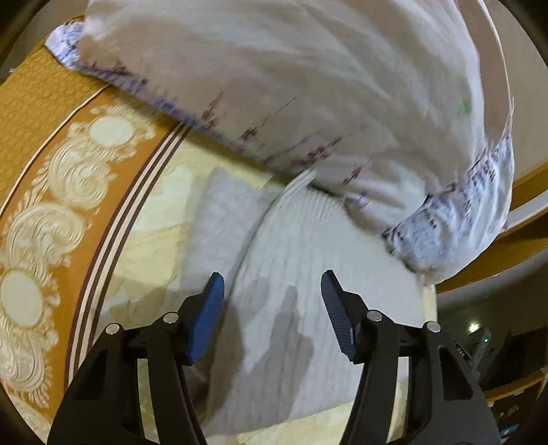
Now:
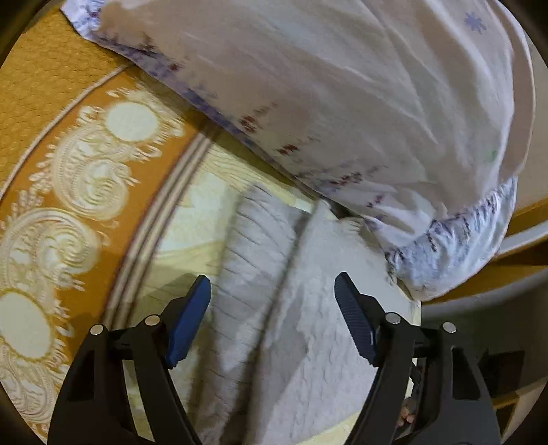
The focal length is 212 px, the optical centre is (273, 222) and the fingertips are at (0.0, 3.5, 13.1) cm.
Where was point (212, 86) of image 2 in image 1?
[173, 91]
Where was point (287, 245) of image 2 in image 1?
[252, 226]
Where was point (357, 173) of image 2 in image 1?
[321, 148]
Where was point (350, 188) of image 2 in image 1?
[320, 165]
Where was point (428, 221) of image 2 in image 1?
[419, 195]
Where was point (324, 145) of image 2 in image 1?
[278, 124]
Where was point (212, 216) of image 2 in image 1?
[181, 201]
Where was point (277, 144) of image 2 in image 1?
[238, 132]
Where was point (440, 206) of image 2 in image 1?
[427, 176]
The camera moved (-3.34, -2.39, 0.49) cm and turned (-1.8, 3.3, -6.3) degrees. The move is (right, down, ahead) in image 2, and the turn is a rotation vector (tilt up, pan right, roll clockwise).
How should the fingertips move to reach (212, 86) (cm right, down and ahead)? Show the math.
Match in image 1: (173, 91)
Lens distortion: too large to triangulate
Depth by eye ≈ 11.8 cm
Right of the camera ≈ -4.2 cm
Down from the camera ≈ -9.3 cm
Offset = (right, down, depth) − fingertips = (-4.2, -9.3, 11.8) − (0.0, 3.5, 13.1) = (-4.2, -12.8, -1.3) cm
Between the fingers? no
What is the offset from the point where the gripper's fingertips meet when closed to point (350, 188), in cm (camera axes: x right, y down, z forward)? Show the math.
Match in image 1: (320, 165)
Lens distortion: small
Without the rotation = (320, 165) rotated by (1.8, -3.3, 6.3) degrees = (314, 163)
Disparity in x = 314 − 350 = -36 px
Pixels from centre = 314 − 273 = 41 px
Depth = (focal length × move right − pixels from centre × move ahead) ÷ disparity = (212 × (-3.34) − 41 × 0.49) ÷ (-36) = (-708.08 − 20.09) ÷ (-36) = -728.17 ÷ (-36) = 20.2 cm
Right of the camera ≈ 7.8 cm
Down from the camera ≈ -3.5 cm
Offset = (right, down, depth) − fingertips = (7.8, -3.5, 20.2) − (0.0, 3.5, 13.1) = (7.8, -7.0, 7.1) cm
Between the fingers? no
